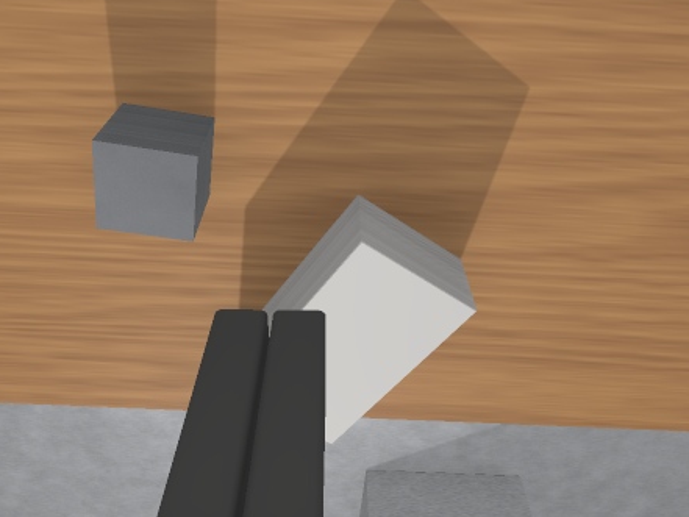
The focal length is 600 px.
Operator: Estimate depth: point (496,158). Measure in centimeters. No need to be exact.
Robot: 25 cm, roughly.
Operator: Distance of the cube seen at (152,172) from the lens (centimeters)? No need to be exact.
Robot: The cube seen at (152,172) sits about 21 cm away.
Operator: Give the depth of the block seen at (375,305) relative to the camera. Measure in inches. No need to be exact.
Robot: Looks like 10 in.
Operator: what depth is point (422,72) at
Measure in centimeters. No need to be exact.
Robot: Estimated at 23 cm.
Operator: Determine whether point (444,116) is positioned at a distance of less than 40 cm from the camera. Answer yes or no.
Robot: Yes
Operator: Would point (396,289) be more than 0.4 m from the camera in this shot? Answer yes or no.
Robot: No
